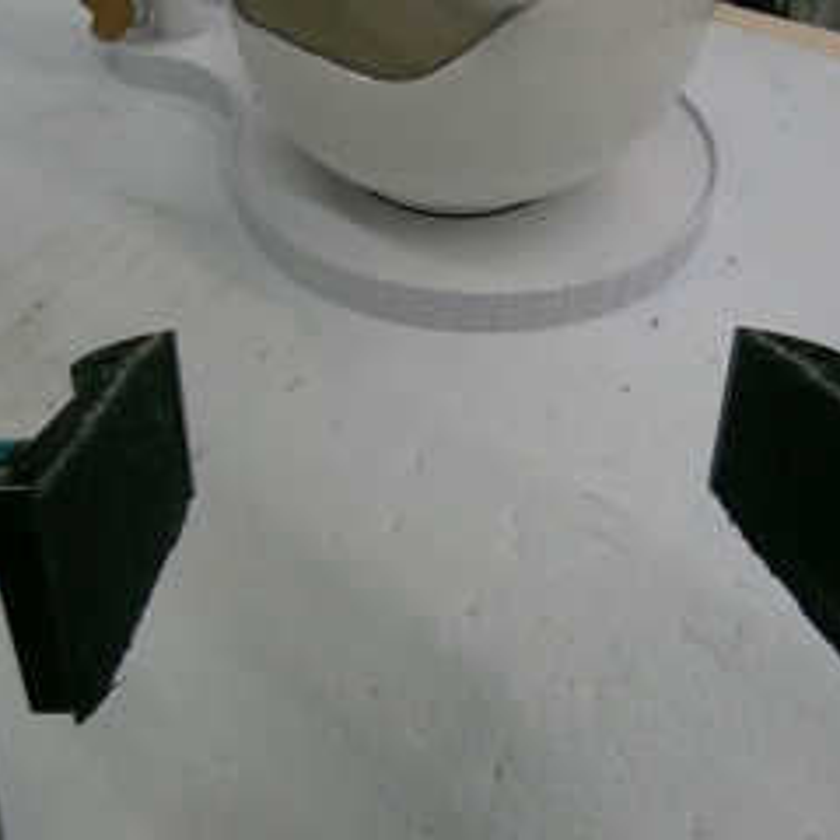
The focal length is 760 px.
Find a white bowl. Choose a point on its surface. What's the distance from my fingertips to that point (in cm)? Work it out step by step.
Where the fingertips would meet: pixel (451, 463), depth ≈ 11.2 cm
White bowl: pixel (470, 134), depth ≈ 18.6 cm
Forward = object depth − fingertip depth = 18.6 − 11.2 = 7.4 cm
Right of the fingertips ≈ 1.1 cm
Down from the fingertips ≈ -7.6 cm
Total distance = √(forward² + right² + down²) = √(7.4² + 1.1² + (-7.6)²) = 10.7 cm
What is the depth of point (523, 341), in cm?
22.1
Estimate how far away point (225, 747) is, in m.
0.15
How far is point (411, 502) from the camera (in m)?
0.19
